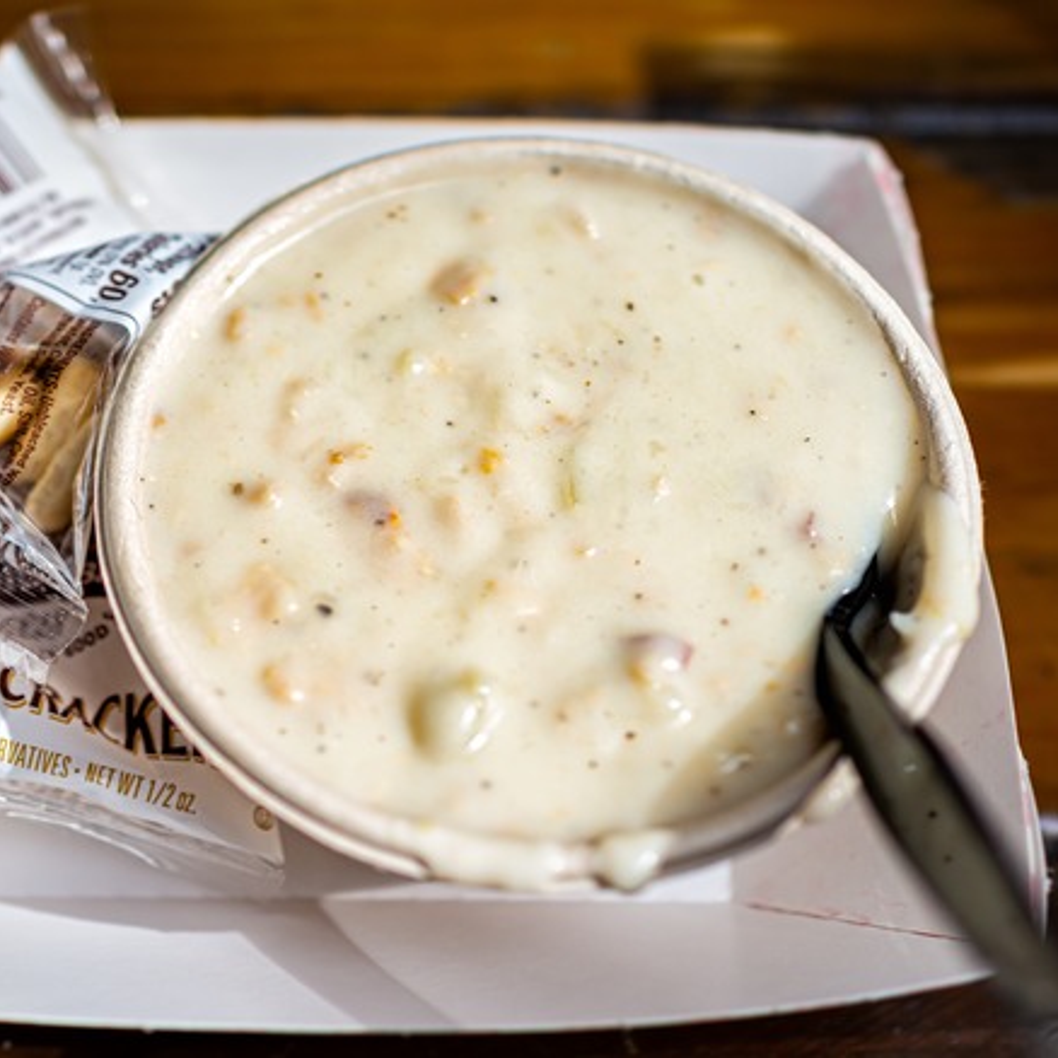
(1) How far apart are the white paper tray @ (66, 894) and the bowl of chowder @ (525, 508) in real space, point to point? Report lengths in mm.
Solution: 82 mm
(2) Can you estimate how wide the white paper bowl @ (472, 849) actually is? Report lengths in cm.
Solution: 10.6 cm
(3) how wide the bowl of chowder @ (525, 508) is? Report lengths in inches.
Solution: 4.3 in
